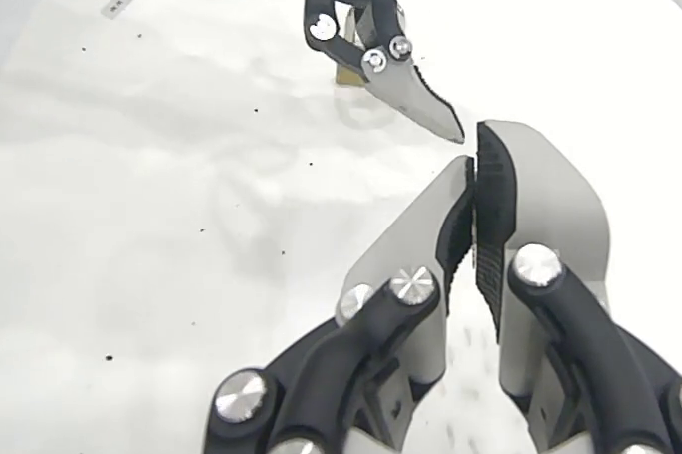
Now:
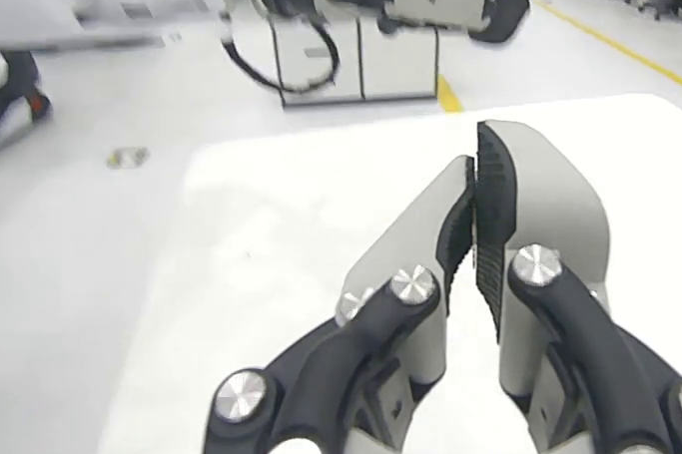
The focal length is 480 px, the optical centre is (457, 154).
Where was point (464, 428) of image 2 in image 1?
hidden
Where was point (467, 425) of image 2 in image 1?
hidden
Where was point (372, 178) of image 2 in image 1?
out of view
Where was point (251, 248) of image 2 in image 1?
[144, 21]
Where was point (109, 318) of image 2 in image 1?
out of view
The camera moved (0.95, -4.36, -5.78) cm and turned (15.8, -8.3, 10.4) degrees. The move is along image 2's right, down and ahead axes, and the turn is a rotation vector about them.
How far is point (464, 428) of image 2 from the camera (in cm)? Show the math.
Same point in image 1: hidden, so can't triangulate
Depth ≈ 25.6 cm
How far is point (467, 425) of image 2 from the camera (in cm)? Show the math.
Same point in image 1: hidden, so can't triangulate
Depth ≈ 25.7 cm
